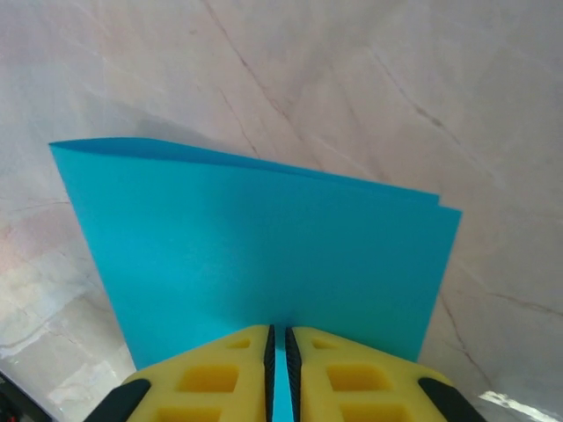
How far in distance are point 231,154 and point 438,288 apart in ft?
0.163

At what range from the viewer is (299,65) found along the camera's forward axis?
0.197 ft

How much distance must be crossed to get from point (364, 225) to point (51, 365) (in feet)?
0.891

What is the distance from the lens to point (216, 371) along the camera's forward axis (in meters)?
0.070

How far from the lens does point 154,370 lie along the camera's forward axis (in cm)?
6.6

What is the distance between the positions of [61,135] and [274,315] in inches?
3.45

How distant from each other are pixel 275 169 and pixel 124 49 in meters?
0.046

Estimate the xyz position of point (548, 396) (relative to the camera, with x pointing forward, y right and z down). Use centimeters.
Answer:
(6.2, 4.9, 3.3)

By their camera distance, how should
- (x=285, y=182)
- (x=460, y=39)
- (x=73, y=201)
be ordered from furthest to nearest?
1. (x=73, y=201)
2. (x=285, y=182)
3. (x=460, y=39)

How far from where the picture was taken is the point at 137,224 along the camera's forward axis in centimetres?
9.6

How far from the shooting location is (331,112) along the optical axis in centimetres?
6.1

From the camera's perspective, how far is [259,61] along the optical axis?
64 mm

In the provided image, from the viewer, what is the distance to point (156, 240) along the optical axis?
0.313ft

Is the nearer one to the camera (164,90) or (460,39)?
(460,39)

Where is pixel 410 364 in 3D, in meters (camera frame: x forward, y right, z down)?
(0.067, 0.026, 0.030)

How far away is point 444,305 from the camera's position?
0.065 metres

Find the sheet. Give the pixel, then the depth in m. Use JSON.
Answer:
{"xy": [265, 247], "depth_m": 0.078}

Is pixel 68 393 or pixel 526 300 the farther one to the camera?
pixel 68 393
